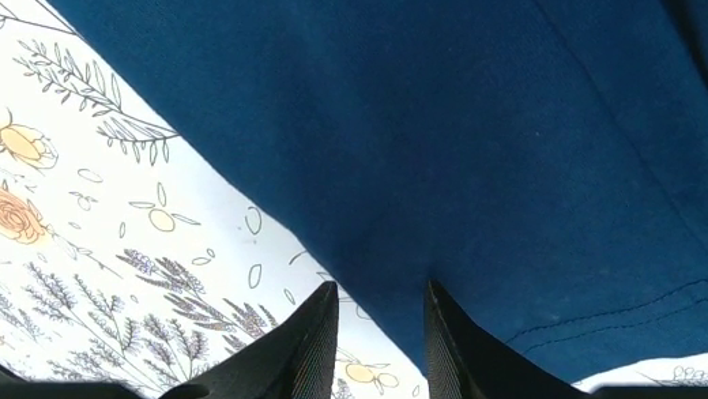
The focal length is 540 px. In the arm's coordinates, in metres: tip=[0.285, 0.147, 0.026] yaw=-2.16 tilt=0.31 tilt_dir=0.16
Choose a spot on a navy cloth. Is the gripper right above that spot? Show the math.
Navy cloth: pixel (539, 101)
Going straight down, the gripper lands at: (386, 271)
Gap right in the picture ≈ 0.034 m
Gap up in the picture ≈ 0.057 m
Picture right, in the arm's axes = (cos(yaw), sin(yaw)) = (cos(-2.16), sin(-2.16)) = (-0.556, -0.831)
Picture up, in the arm's axes = (-sin(yaw), cos(yaw)) = (0.831, -0.556)
Move = gap right * picture right + gap up * picture up = 0.034 * (-0.556, -0.831) + 0.057 * (0.831, -0.556) = (0.028, -0.060) m
Target = tip + move = (0.285, 0.147) + (0.028, -0.060) = (0.313, 0.087) m
Distance to move = sqrt(0.028^2 + (-0.060)^2) = 0.066 m
Lined up (within 0.02 m)? 0.066 >= 0.02, so no
